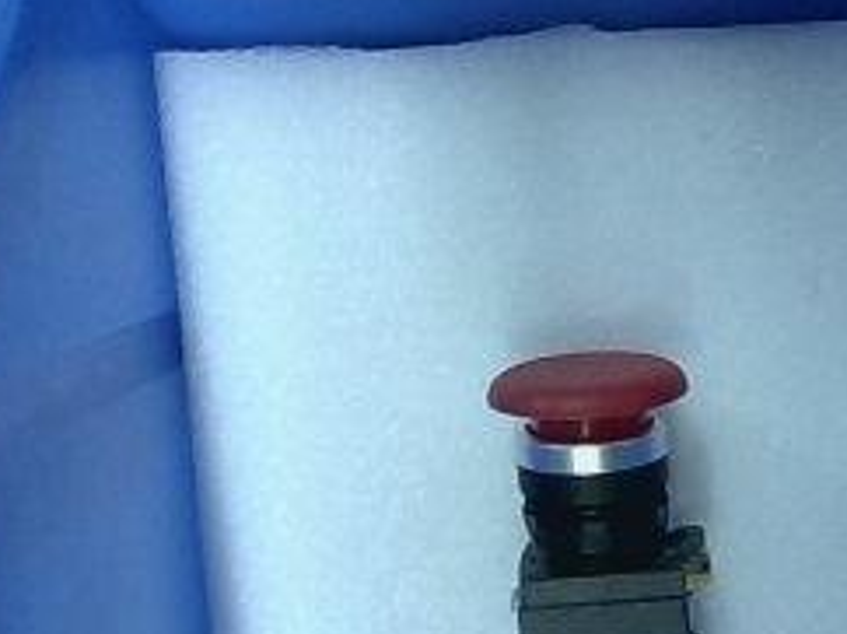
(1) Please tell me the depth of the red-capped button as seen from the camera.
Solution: Roughly 11.7 inches.
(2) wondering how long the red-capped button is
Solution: Roughly 1.4 inches.
